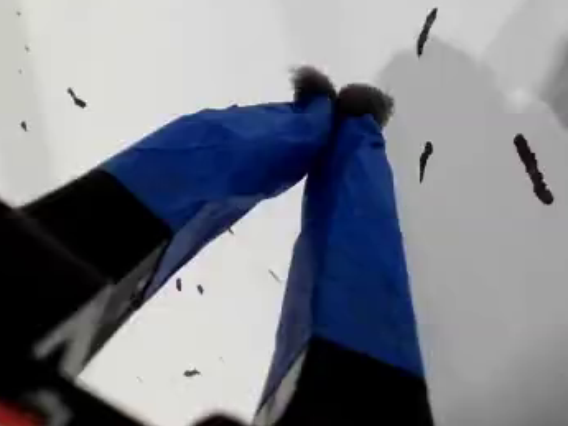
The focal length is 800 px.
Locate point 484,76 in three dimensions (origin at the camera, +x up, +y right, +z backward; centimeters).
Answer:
(2.8, 4.2, -16.5)

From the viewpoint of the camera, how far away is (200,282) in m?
0.231

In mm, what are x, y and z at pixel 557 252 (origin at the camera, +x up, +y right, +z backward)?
(-8, 55, -162)

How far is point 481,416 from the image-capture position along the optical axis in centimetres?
17.9

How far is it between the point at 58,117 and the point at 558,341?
180 mm

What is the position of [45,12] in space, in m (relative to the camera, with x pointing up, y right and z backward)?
(0.068, -0.080, -0.272)

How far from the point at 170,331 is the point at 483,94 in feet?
0.402

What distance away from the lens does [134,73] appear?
242 mm

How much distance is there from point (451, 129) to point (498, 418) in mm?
64

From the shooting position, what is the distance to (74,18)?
0.857 feet

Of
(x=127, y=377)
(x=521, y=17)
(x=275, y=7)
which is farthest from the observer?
(x=127, y=377)

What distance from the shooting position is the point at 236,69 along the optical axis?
0.211 meters

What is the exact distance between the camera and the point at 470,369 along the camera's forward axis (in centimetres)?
17.9

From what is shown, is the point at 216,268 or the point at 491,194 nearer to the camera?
the point at 491,194

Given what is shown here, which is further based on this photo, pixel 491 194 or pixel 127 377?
pixel 127 377

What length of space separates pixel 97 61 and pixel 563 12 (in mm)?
153

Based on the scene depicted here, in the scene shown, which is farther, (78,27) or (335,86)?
(78,27)

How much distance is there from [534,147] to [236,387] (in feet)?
0.364

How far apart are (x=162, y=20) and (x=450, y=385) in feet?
0.420

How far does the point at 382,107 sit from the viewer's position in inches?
7.14

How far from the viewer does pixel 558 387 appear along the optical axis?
167 millimetres

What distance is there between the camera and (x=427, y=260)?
18.1cm

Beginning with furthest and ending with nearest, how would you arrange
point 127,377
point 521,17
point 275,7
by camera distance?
1. point 127,377
2. point 275,7
3. point 521,17
